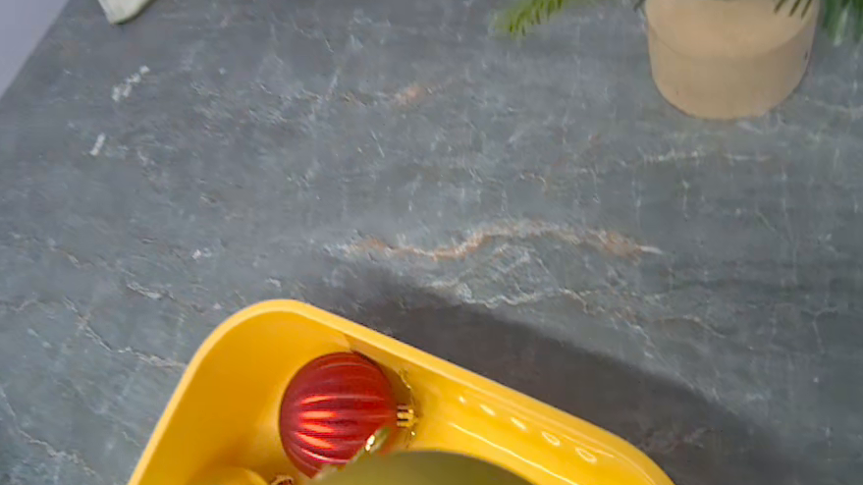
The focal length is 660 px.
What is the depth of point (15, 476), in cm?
42.3
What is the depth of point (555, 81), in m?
0.393
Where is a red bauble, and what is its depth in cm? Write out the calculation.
Position in the image: (340, 398)
Opposite edges: (282, 442), (386, 376)
Size in the image = √((386 − 282)² + (442 − 376)²) = 123 px
Actual size ≈ 5.5 cm
Depth = focal length × actual size ÷ size in the image = 660 × 5.5 ÷ 123 = 29.5 cm
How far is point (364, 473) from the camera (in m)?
0.083
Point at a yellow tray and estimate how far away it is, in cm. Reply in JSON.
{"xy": [215, 439], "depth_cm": 33.8}
